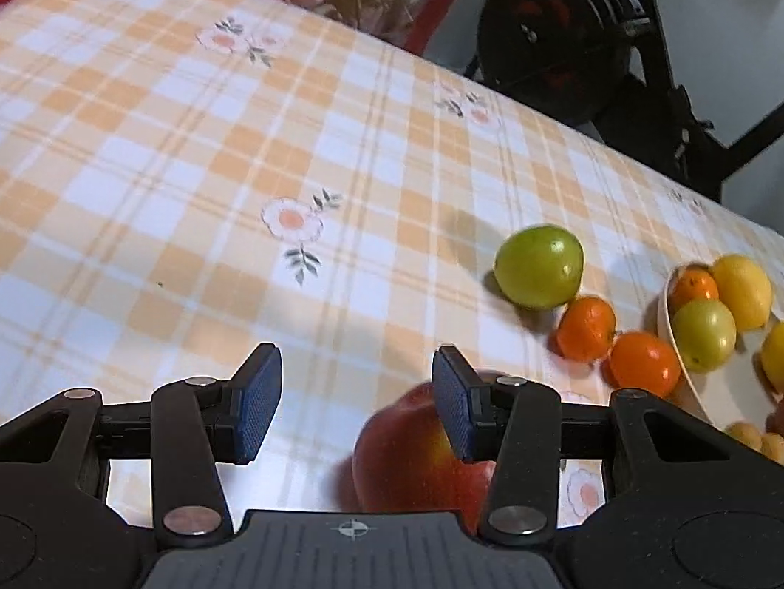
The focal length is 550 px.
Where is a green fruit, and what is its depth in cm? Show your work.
Position in the image: (540, 261)
Edge pixels: (538, 226), (538, 309)
Apparent size = 309 - 226 = 83 px
Physical size ≈ 4.2 cm
Depth = focal length * physical size / apparent size = 550 * 4.2 / 83 = 27.8 cm
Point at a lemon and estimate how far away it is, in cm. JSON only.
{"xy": [745, 288], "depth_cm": 31.1}
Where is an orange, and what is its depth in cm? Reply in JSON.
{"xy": [585, 331], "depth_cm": 25.5}
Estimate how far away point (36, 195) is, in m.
0.221
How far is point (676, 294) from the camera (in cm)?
31.4
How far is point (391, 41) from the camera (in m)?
0.971
